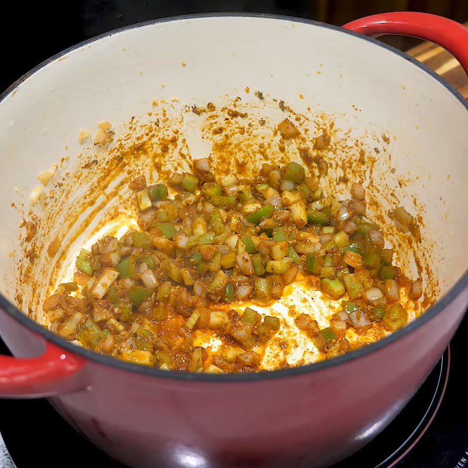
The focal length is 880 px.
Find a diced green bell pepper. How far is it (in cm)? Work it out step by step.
Pixel: (261, 214)
Endpoints: (248, 221), (272, 207)
Apparent span = sqrt((272 - 248)^2 + (221 - 207)^2) = 28 px
Physical span: about 1.5 cm
Distance from the camera = focal length * physical span / apparent span = 880 * 1.5 / 28 = 47.1 cm
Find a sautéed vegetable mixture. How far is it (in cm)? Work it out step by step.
Pixel: (230, 268)
Endpoints: (43, 306), (415, 230)
Apparent span = sqrt((415 - 43)^2 + (306 - 230)^2) = 380 px
Physical span: about 19.9 cm
Distance from the camera = focal length * physical span / apparent span = 880 * 19.9 / 380 = 46.1 cm
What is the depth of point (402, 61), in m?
0.42
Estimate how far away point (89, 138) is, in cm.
46.5
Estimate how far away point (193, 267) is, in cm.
46.5
